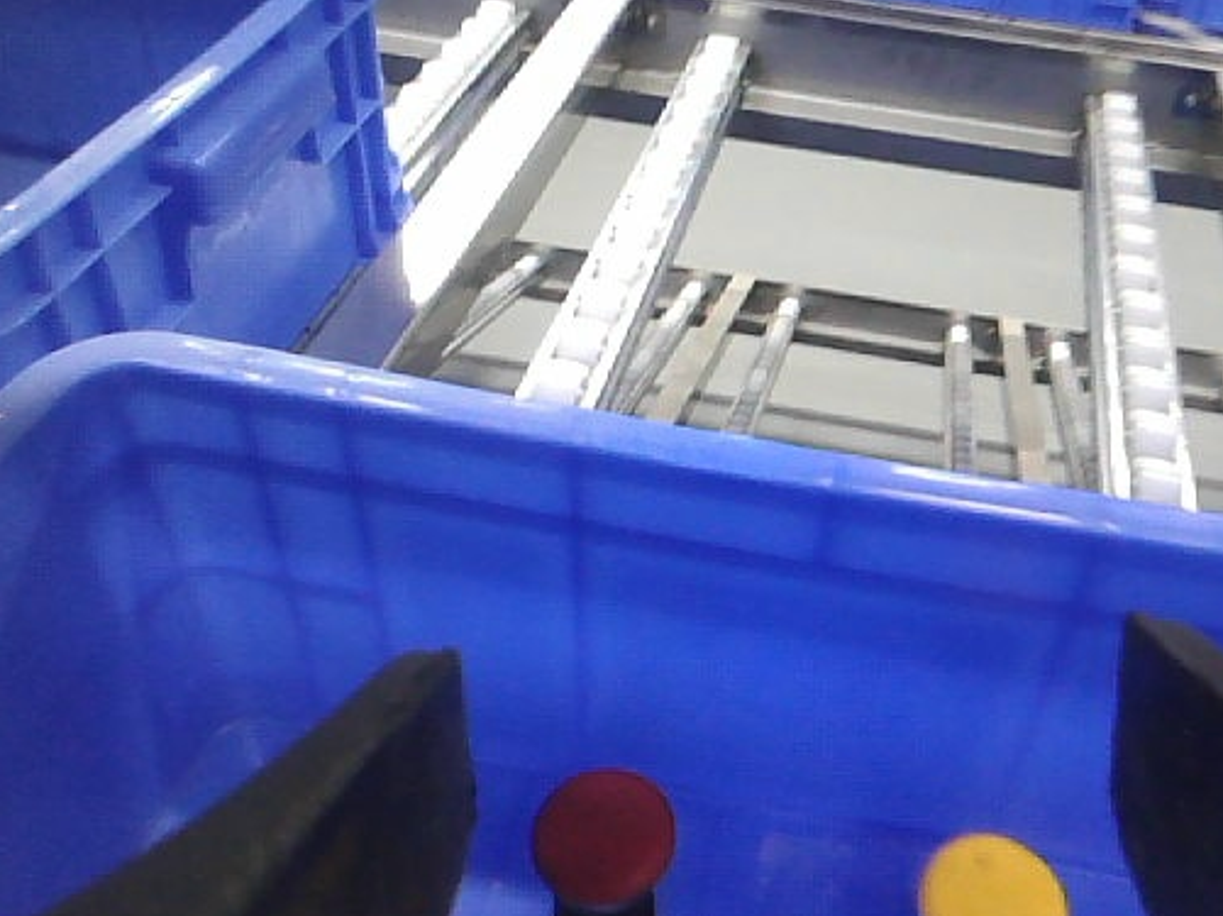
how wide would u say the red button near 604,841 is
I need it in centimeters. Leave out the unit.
3.8
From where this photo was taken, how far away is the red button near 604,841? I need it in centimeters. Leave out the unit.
32.4
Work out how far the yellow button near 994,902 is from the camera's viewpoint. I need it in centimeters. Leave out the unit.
31.8
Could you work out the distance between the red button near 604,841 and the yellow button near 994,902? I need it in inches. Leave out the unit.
4.1
